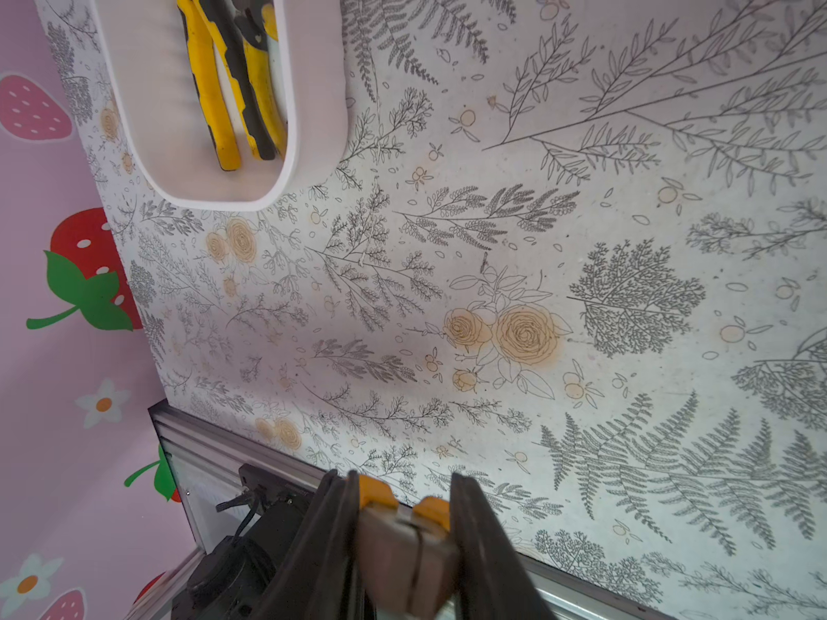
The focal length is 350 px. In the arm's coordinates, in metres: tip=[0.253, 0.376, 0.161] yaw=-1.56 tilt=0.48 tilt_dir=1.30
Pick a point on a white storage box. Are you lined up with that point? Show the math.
White storage box: at (141, 29)
Going straight down, the gripper lands at: (402, 502)
Offset right in the image ≈ -0.262 m
Offset up in the image ≈ 0.168 m
Image right, in the arm's axes = (cos(yaw), sin(yaw)) = (cos(-1.56), sin(-1.56)) = (0.011, -1.000)
Image up, in the arm's axes = (-sin(yaw), cos(yaw)) = (1.000, 0.011)
Move = offset right × image right + offset up × image up = -0.262 × (0.011, -1.000) + 0.168 × (1.000, 0.011) = (0.165, 0.264) m
Target = tip + move = (0.253, 0.376) + (0.165, 0.264) = (0.418, 0.640) m
Length of the move = √(0.165² + 0.264²) = 0.311 m
Lined up (within 0.02 m)? 0.311 ≥ 0.02, so no
